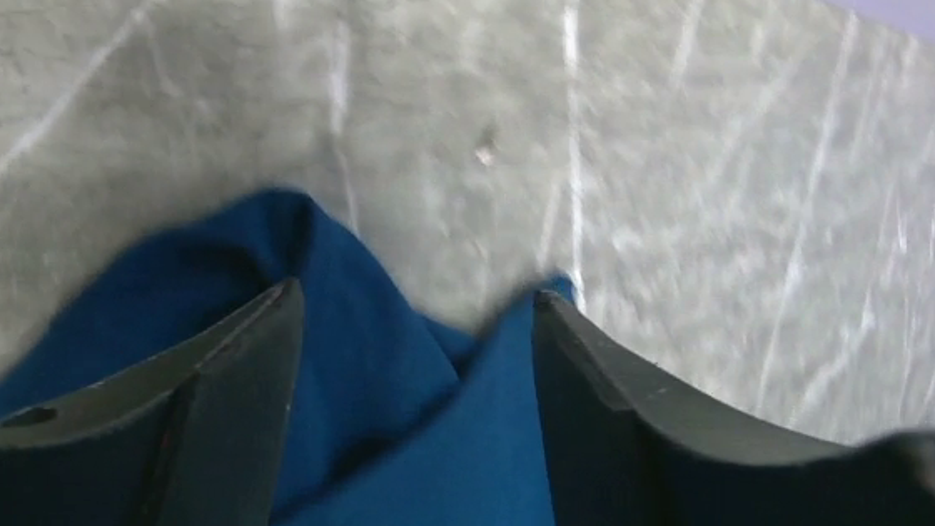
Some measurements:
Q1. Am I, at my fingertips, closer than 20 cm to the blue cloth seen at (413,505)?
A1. yes

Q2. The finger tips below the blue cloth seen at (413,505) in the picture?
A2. no

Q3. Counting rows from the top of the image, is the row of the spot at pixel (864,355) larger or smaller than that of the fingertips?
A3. larger

